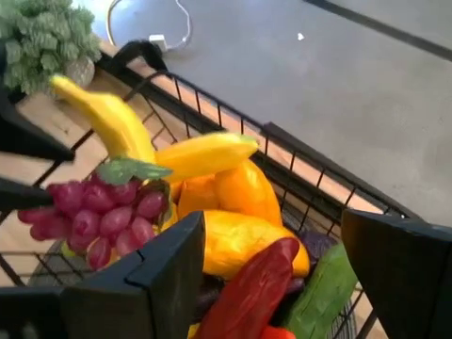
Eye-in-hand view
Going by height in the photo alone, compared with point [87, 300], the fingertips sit higher.
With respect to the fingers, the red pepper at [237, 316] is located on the left.
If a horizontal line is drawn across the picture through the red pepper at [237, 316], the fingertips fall above it.
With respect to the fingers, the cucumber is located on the right.
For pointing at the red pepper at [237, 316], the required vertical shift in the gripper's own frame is down.
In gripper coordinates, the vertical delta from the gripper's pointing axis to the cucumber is 12cm down.
